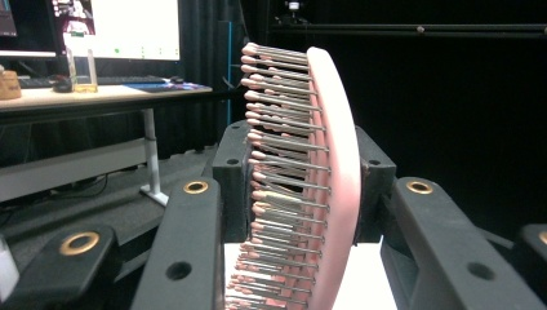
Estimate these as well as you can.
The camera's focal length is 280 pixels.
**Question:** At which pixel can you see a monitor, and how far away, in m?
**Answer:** <121, 26>, 1.367 metres

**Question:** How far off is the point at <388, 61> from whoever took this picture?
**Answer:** I'd estimate 1.070 metres.

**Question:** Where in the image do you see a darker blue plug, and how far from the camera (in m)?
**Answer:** I can't see the darker blue plug here.

